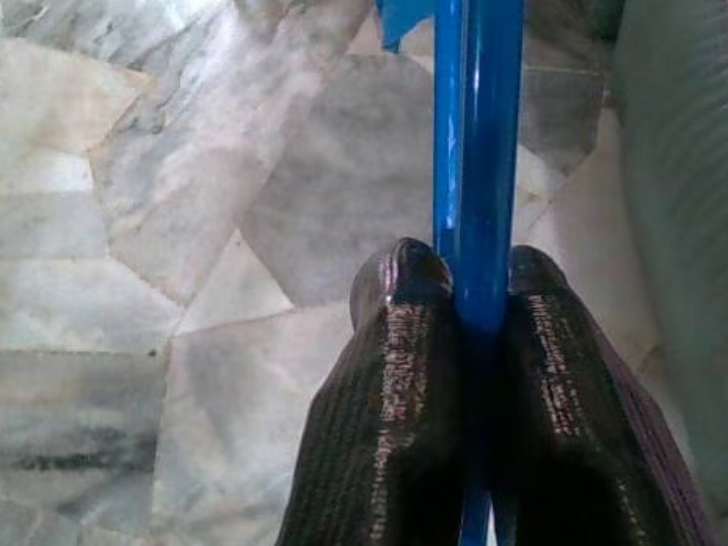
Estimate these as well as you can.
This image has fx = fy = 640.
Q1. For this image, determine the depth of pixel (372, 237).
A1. 923 mm.

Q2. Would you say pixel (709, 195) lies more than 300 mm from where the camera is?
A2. Yes.

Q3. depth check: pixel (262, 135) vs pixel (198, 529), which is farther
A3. Pixel (262, 135).

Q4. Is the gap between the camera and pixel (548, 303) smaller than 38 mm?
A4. No.

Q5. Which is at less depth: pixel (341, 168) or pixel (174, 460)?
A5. Pixel (174, 460).

